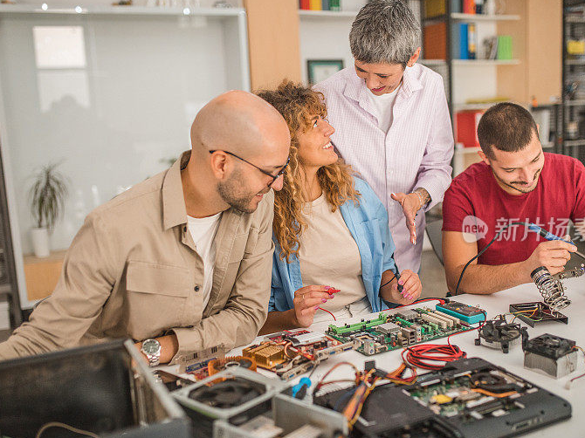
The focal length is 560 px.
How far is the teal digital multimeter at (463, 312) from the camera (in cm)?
180.5
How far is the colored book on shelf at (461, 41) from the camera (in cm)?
573.0
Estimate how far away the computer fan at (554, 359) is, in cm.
139.2
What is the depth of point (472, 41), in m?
5.801
